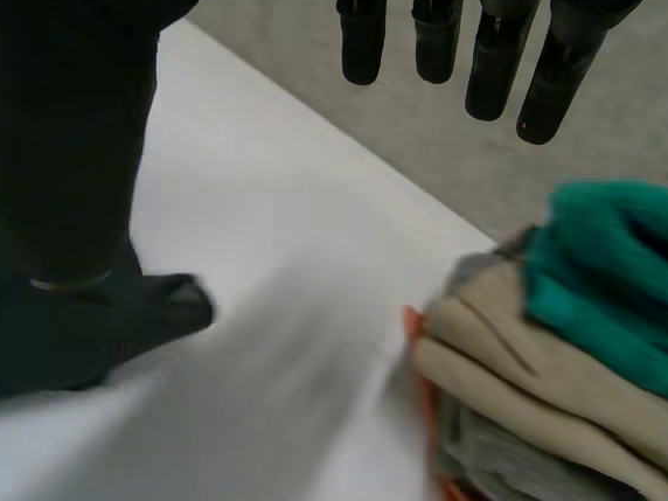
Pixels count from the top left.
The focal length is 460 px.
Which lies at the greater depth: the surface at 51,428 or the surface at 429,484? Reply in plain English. Between the surface at 51,428 and the surface at 429,484, the object deeper in the scene is the surface at 429,484.
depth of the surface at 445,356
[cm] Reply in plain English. Looking through the camera, the surface at 445,356 is about 24.7 centimeters away.
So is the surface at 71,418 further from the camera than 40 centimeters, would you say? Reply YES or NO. NO.
